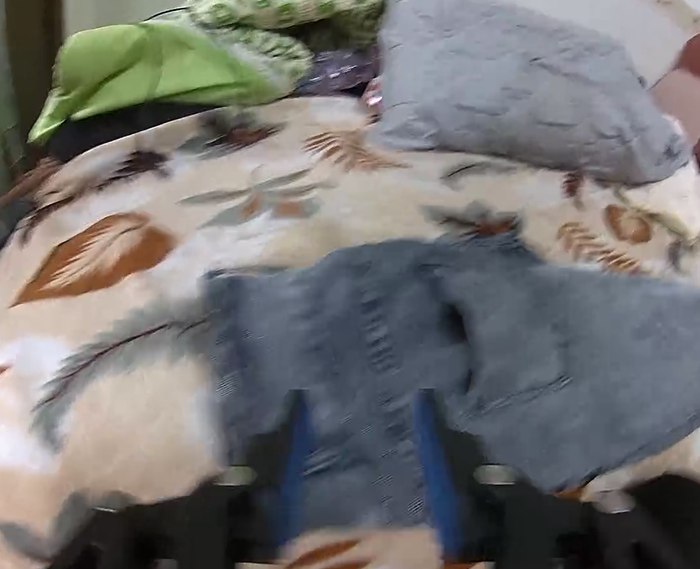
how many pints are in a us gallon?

8 pints

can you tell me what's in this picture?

a gripper is reaching towards a piece of blue-grey denim clothing on a cream blanket with a leaf pattern, with a grey pillow and some green fabric behind it.

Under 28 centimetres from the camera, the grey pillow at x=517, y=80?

No.

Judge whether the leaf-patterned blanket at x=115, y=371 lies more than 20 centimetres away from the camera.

Yes.

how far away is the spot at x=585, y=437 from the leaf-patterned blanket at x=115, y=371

32.3 centimetres.

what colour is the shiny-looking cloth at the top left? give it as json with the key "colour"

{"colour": "green"}

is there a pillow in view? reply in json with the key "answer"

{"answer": "yes"}

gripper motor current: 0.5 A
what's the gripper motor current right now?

the gripper motor current is 0.5 A.

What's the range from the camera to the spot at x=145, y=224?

35.6 centimetres.

